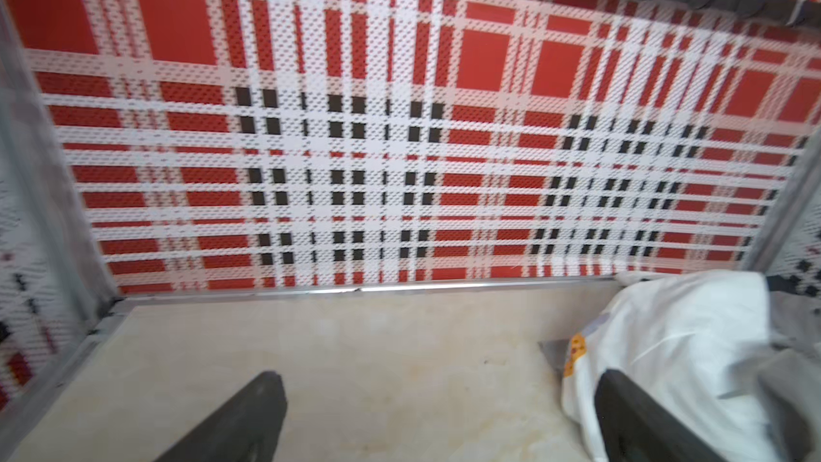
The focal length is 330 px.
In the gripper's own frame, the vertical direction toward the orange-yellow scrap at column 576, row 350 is down.
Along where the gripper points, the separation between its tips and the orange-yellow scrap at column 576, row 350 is 21.5 cm.
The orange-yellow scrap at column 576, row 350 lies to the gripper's right.
